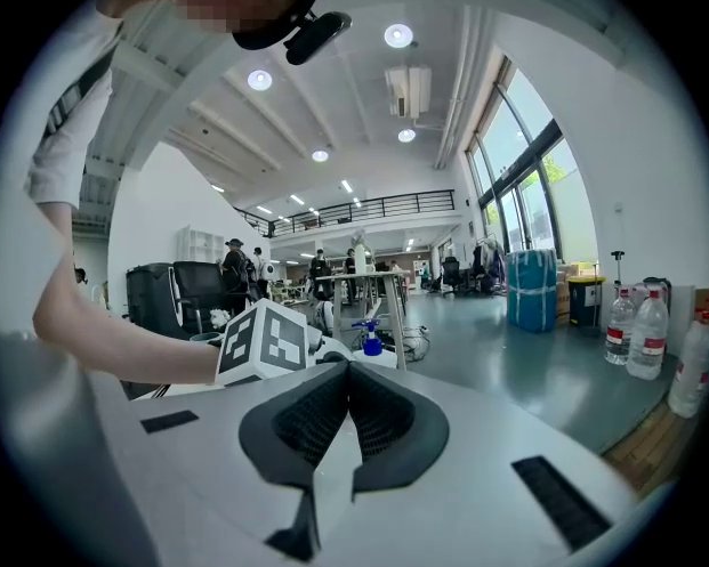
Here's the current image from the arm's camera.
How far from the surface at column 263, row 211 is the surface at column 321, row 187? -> 2.92 m
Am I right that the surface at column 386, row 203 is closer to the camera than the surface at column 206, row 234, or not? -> No
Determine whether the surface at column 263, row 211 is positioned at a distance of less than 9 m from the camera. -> Yes
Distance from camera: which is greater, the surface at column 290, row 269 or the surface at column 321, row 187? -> The surface at column 290, row 269
